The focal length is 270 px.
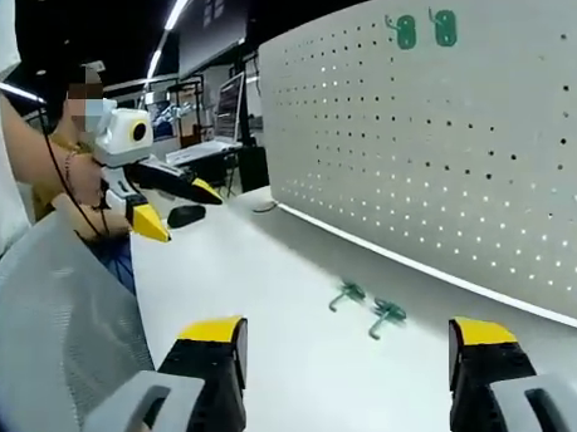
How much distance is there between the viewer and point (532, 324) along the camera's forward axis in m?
0.187

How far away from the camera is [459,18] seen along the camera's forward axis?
6.87 inches

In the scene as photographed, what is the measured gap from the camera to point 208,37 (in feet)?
2.441

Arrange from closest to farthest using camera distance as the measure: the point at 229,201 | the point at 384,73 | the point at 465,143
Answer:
the point at 465,143, the point at 384,73, the point at 229,201

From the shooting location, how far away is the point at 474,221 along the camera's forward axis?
24.7cm

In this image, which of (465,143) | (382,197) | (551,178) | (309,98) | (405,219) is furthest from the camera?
(309,98)

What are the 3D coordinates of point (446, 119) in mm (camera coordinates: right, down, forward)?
(168, -104, 237)

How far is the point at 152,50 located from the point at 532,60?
5.368 meters

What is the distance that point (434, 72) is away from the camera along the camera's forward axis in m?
0.228

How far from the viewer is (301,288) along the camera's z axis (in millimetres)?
348

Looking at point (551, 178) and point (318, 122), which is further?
point (318, 122)

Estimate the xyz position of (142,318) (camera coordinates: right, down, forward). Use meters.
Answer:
(-0.208, 0.141, 0.310)

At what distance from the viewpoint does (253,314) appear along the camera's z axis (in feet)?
1.019

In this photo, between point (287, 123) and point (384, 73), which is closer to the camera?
point (384, 73)

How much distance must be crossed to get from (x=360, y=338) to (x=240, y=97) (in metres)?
0.818

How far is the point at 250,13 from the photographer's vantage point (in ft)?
1.863

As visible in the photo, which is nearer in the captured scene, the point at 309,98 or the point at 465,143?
the point at 465,143

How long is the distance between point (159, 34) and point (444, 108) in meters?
4.739

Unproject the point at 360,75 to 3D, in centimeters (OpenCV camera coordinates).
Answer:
(9.1, -19.0, 31.5)

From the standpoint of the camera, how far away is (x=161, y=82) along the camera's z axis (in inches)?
183.93

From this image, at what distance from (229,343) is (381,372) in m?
0.188

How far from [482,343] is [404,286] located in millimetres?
264

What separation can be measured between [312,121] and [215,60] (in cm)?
55.7
